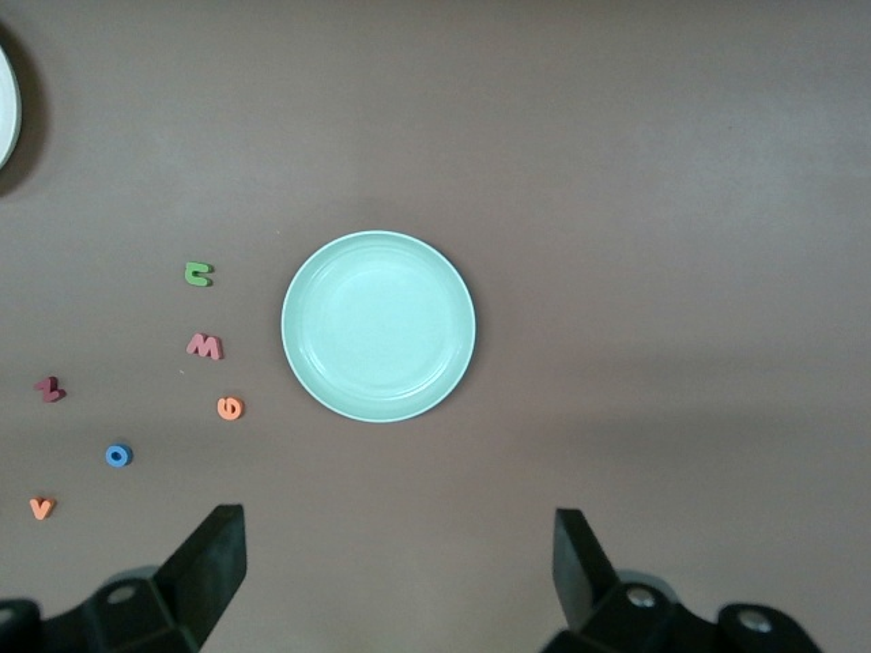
[request] In the end effector's frame, what displacement reaches the green plate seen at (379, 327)? Reply in plain English.
[reply] For the tool tip to get to the green plate, move it 48 millimeters to the left, 16 millimeters up and 397 millimeters forward.
